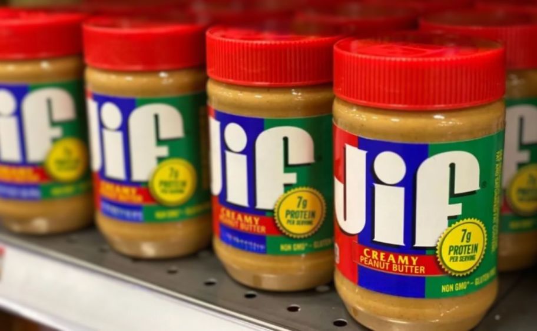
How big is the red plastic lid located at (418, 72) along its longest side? About 7.6 centimeters, I think.
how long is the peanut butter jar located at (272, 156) Somewhere around 13.1 centimeters.
